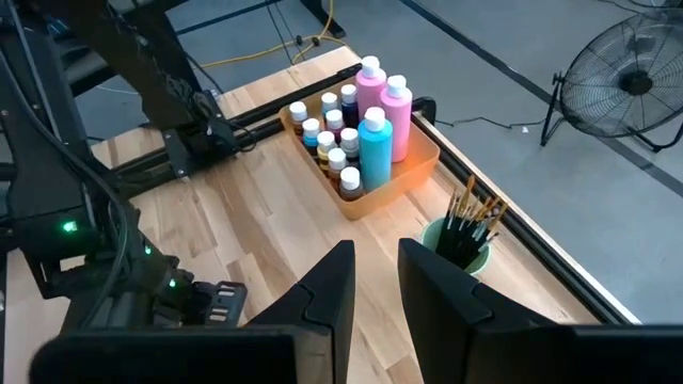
the point at (202, 211) to the point at (96, 155) straight line (millimeters) = 295
range to the point at (504, 76) (millimeters) = 2032
more distant: the point at (202, 211) or the point at (96, 155) = point at (96, 155)
straight-line distance the point at (504, 76) to the point at (225, 154) (millimeters) = 1905
range the point at (49, 202) to the point at (487, 150) (millimeters) = 1741
distance to the point at (487, 150) minus distance to the point at (49, 202) (millimeters) = 1447
distance camera to the point at (317, 313) (millimeters) = 61
the point at (225, 154) observed depth (millimeters) = 653
